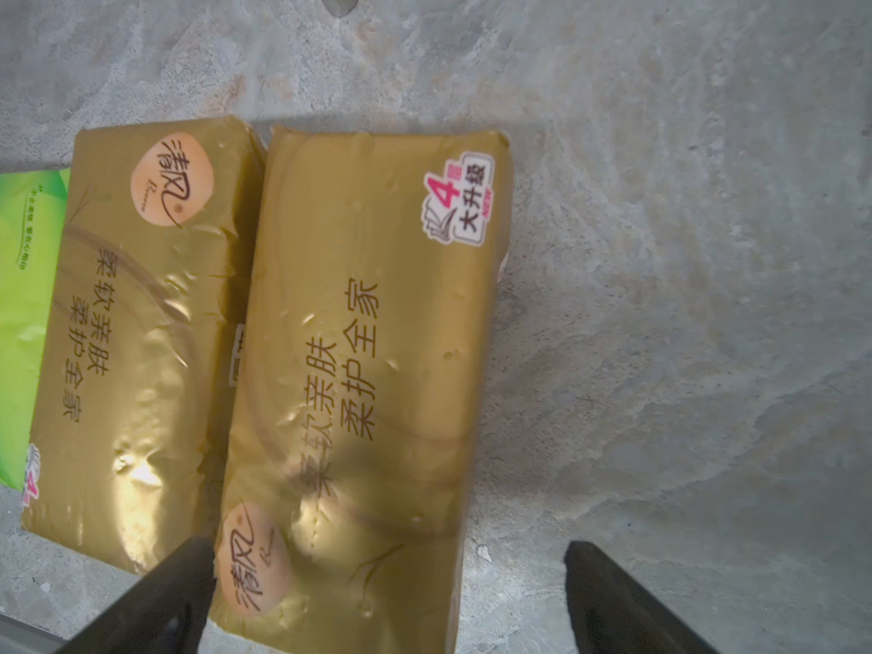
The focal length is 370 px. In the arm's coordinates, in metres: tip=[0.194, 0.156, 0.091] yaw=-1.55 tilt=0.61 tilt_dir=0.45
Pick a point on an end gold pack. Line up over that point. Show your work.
End gold pack: at (362, 350)
Spot straight below the gripper: (397, 541)
Error right in the image ~ -0.011 m
Error up in the image ~ 0.049 m
Image right, in the arm's axes = (cos(yaw), sin(yaw)) = (cos(-1.55), sin(-1.55)) = (0.021, -1.000)
Image up, in the arm's axes = (-sin(yaw), cos(yaw)) = (1.000, 0.021)
Move = error right * image right + error up * image up = -0.011 * (0.021, -1.000) + 0.049 * (1.000, 0.021) = (0.049, 0.012) m
New position = tip + move = (0.194, 0.156) + (0.049, 0.012) = (0.243, 0.168) m
Length of the move = sqrt(0.049**2 + 0.012**2) = 0.050 m
Lined up before moving (within 0.02 m)? 0.050 >= 0.02, so no
